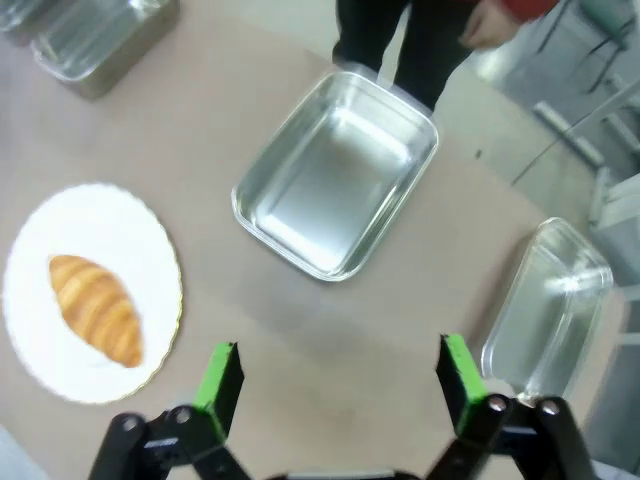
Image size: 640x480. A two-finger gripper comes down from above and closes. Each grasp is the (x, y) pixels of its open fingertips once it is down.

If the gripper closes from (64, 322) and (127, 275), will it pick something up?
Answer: Yes

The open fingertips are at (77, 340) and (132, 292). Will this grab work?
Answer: Yes

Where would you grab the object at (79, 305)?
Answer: [[69, 333], [130, 280]]

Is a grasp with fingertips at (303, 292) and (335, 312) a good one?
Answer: No

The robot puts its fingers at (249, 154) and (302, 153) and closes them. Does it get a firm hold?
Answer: Yes

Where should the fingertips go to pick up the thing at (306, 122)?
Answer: [[373, 191], [415, 221]]

